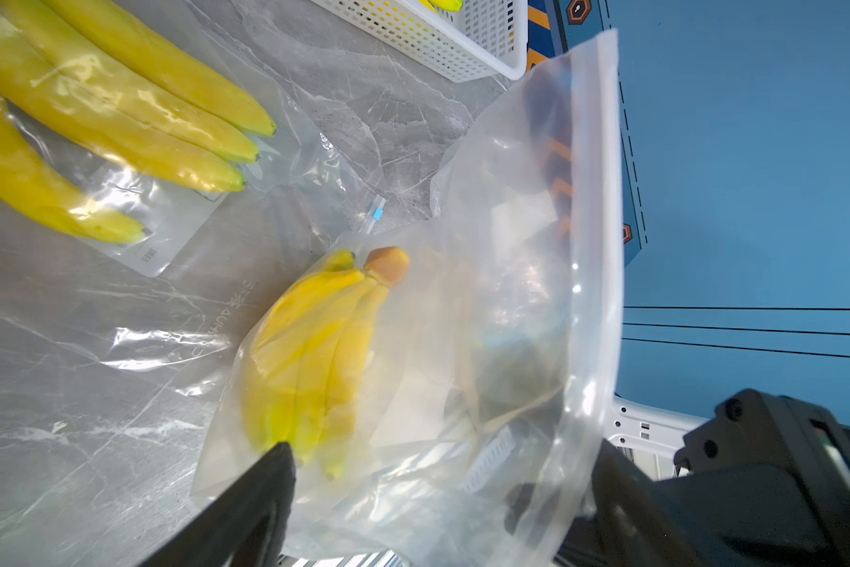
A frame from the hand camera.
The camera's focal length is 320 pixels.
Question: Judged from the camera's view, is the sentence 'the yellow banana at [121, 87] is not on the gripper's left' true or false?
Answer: false

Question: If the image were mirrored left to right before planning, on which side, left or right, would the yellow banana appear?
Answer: right

